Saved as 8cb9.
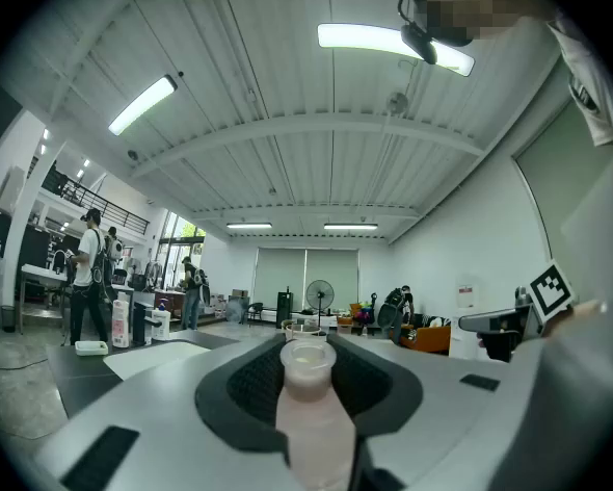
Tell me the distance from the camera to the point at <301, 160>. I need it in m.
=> 2.30 m
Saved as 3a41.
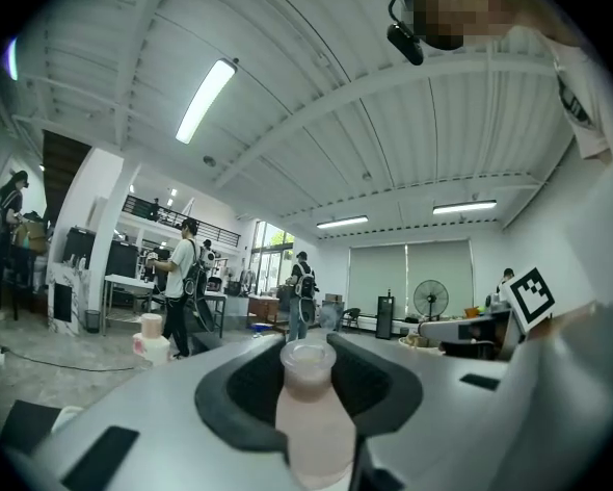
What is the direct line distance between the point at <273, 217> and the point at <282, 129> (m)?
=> 2.77 m
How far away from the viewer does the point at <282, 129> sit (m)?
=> 1.70 m
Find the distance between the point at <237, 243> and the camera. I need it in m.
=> 5.98 m
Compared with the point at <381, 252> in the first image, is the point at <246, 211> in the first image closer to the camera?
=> yep
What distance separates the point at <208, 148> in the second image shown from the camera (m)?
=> 2.14 m
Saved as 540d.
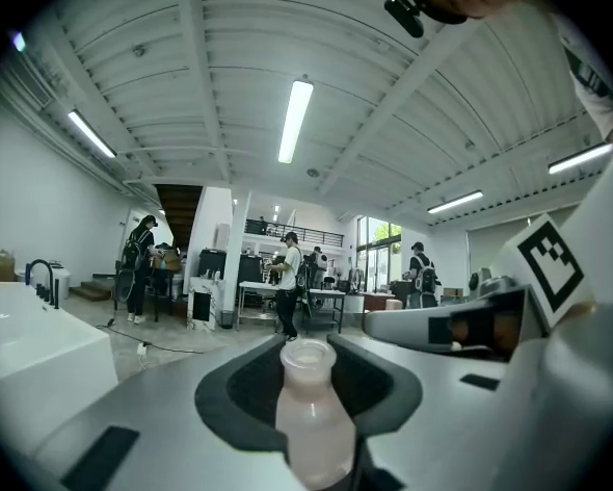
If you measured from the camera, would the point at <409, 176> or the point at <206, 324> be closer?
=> the point at <206, 324>
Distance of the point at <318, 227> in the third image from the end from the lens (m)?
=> 4.68 m
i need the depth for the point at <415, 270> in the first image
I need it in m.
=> 3.62 m
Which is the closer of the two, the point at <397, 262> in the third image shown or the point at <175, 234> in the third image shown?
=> the point at <175, 234> in the third image shown
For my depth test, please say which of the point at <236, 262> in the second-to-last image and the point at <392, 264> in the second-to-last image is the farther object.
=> the point at <236, 262> in the second-to-last image
